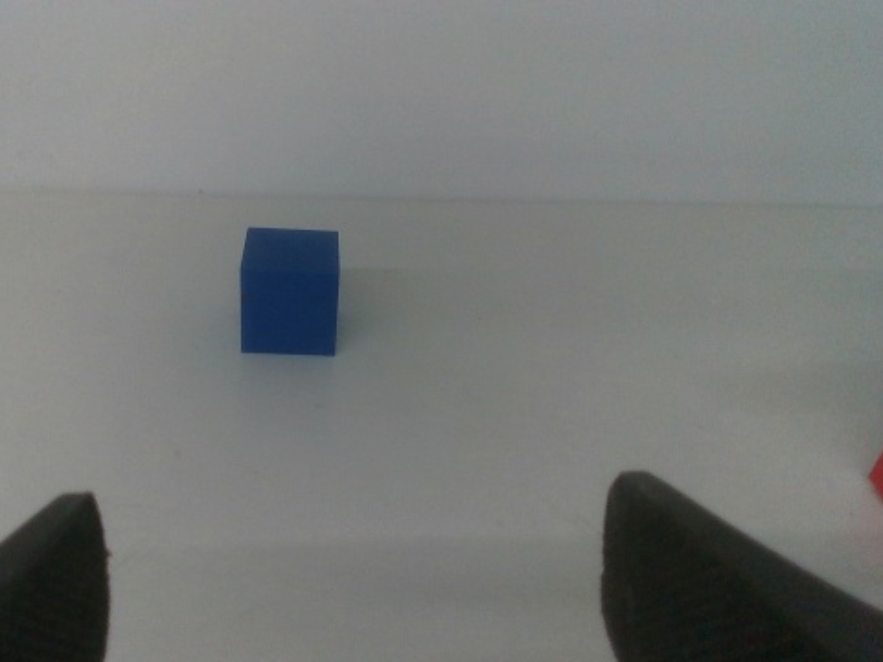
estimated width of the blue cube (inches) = 2.0
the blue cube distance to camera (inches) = 16.3
